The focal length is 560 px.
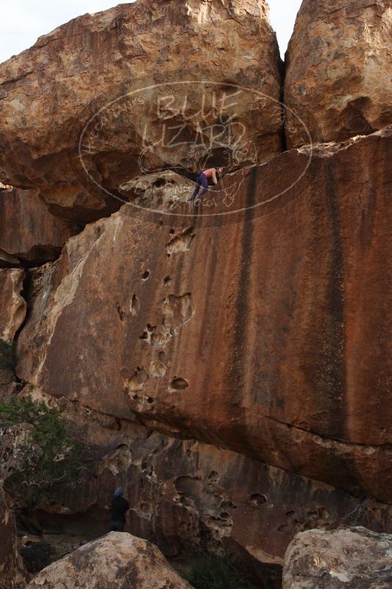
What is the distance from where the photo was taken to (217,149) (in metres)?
9.53

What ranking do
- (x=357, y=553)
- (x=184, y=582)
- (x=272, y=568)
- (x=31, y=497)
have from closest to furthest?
(x=357, y=553) < (x=184, y=582) < (x=272, y=568) < (x=31, y=497)

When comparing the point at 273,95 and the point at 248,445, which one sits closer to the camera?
the point at 248,445

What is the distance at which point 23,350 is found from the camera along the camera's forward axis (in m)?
11.1

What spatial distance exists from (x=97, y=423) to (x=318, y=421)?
3.98 meters

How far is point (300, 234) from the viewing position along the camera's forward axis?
6262 mm

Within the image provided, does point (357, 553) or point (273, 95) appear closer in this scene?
point (357, 553)

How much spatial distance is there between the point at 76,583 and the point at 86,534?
3.79 metres

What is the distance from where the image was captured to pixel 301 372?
5.98 metres

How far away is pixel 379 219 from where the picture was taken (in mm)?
5688

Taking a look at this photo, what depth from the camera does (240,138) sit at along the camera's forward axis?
944 centimetres

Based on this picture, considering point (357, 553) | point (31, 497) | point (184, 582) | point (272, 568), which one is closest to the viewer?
point (357, 553)

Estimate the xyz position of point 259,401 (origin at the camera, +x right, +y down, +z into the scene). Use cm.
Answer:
(72, 120, 625)

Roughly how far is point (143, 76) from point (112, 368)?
4.87 metres

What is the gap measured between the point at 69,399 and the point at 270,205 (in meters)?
4.66

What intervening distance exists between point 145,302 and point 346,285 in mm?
3166

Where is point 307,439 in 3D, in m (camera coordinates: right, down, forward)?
(1.18, 1.54, 5.95)

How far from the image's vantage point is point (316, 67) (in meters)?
8.45

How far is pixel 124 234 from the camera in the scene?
9008mm

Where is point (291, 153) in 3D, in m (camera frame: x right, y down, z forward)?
(1.12, -1.64, 6.51)

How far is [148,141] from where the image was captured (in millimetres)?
9703

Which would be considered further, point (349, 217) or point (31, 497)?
point (31, 497)

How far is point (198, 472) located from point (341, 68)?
241 inches
